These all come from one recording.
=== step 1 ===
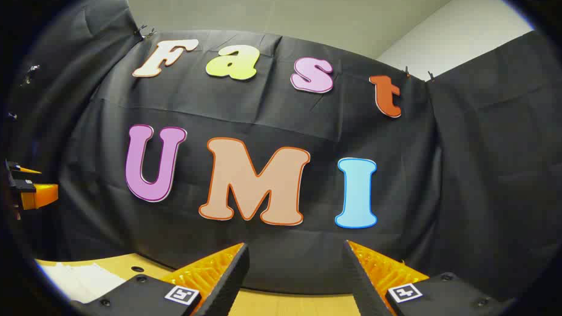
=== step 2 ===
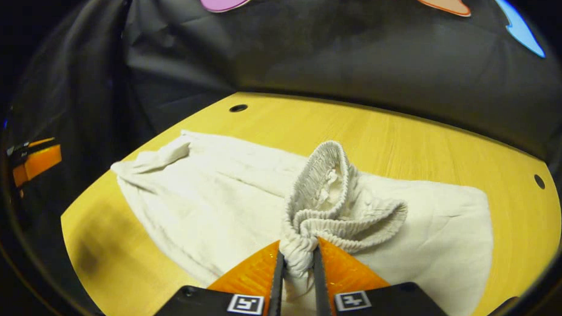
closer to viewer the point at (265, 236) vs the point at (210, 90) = The point at (265, 236).
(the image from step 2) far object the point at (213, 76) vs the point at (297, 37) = The point at (213, 76).
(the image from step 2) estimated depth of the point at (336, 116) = 39.9 cm.
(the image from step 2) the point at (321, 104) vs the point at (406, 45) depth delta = 17.9 cm.
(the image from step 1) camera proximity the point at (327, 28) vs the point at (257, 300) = The point at (257, 300).
